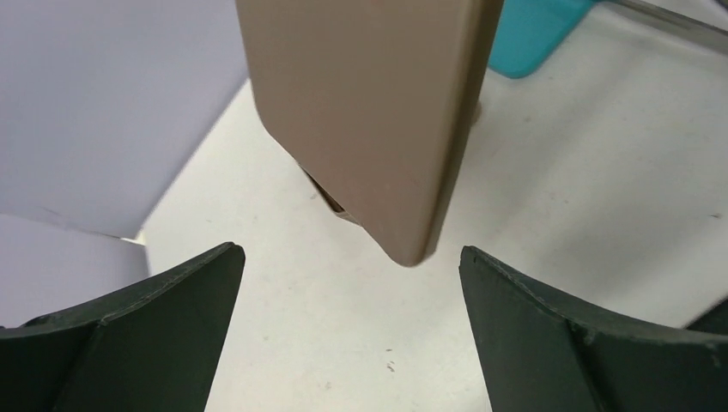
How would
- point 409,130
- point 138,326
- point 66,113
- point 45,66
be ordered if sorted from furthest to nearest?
point 66,113, point 45,66, point 409,130, point 138,326

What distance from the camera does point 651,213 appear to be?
0.877 ft

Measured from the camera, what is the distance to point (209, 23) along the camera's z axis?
62.9cm

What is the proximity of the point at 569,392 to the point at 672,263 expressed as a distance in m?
0.251

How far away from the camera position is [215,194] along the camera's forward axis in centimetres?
66.2

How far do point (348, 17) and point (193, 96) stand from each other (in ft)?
2.124

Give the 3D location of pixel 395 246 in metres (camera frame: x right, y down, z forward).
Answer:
(0.017, 0.018, 0.187)

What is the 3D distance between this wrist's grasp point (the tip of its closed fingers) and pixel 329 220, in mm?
320

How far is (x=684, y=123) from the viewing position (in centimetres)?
27.0

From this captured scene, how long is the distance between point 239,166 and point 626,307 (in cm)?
56.9

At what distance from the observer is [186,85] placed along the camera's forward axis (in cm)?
67.7

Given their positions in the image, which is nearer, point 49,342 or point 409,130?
point 49,342

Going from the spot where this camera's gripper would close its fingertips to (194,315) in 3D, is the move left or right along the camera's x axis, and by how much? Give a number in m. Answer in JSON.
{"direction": "left", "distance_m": 0.044}

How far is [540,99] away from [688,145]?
0.389 feet

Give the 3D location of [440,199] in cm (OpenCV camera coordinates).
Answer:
(3.2, -0.5, 15.1)

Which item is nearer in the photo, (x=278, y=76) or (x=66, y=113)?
(x=278, y=76)

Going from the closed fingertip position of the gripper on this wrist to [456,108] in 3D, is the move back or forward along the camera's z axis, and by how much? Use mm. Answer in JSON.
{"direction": "back", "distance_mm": 26}

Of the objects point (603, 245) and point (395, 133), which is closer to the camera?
point (395, 133)

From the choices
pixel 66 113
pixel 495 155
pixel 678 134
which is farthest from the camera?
pixel 66 113

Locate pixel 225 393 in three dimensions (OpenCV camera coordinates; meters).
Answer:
(-0.183, 0.245, 0.494)

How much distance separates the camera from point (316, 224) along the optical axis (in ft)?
1.574

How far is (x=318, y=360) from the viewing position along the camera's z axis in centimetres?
41.5

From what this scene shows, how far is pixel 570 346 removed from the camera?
70 millimetres

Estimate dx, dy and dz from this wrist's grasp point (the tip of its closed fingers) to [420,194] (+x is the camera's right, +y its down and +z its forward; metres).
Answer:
(0.029, -0.024, 0.004)

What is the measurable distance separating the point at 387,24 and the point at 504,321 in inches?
4.11

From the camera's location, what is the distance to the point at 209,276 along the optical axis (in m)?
0.118

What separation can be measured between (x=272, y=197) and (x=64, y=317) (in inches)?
19.08
